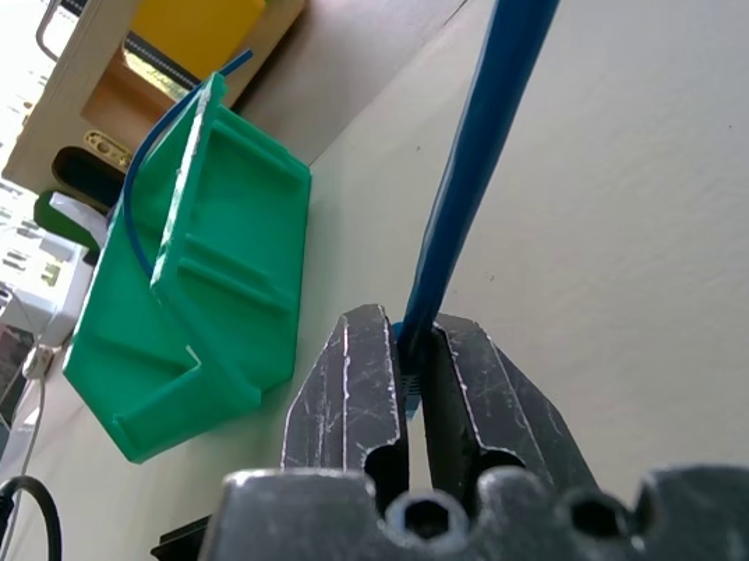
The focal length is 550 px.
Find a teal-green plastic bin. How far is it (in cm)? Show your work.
Location: (154, 356)
Endpoints: (147, 458), (259, 131)
Size in the image = sqrt((259 - 147)^2 + (458 - 131)^2) = 346 px
Actual size ≈ 18.7 cm
Depth = focal length * actual size / size in the image = 550 * 18.7 / 346 = 29.7 cm
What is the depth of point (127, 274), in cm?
33.6
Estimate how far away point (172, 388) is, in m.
0.259
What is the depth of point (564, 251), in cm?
17.3
